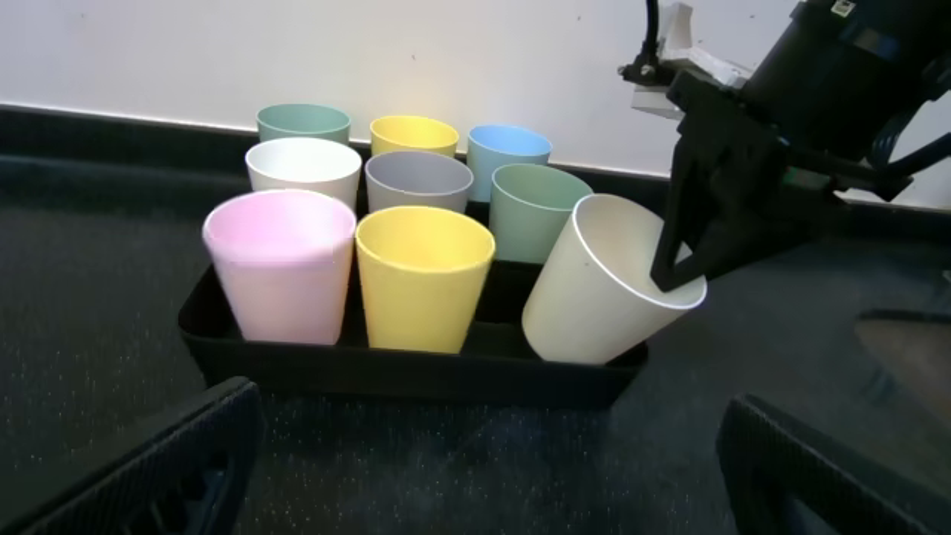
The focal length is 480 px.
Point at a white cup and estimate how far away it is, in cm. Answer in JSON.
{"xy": [599, 306], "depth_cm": 23.5}
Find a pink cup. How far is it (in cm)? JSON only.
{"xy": [275, 232], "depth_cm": 27.9}
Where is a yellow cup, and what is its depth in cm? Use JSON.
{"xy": [424, 245], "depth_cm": 29.2}
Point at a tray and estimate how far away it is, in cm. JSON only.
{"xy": [497, 373], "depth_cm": 26.9}
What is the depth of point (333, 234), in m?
0.280
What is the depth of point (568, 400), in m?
0.281
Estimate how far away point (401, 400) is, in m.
0.278
